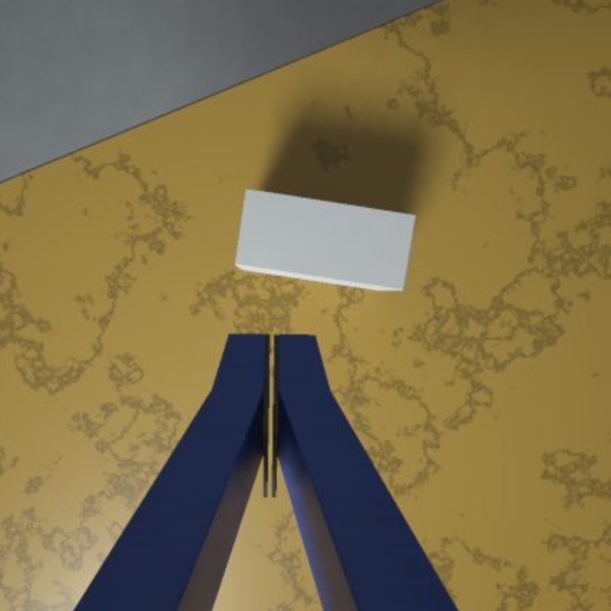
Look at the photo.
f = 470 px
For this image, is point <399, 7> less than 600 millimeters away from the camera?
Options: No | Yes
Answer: No
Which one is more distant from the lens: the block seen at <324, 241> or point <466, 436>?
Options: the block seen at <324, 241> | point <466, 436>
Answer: point <466, 436>
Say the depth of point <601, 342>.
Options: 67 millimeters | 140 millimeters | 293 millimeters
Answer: 293 millimeters
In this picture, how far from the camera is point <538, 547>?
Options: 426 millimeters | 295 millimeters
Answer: 295 millimeters
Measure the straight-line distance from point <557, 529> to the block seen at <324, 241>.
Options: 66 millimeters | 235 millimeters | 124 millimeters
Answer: 235 millimeters
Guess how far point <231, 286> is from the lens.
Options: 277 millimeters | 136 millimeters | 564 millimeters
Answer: 277 millimeters
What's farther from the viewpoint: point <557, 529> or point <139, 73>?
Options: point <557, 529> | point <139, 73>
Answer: point <139, 73>
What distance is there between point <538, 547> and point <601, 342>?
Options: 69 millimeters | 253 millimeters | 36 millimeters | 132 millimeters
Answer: 132 millimeters
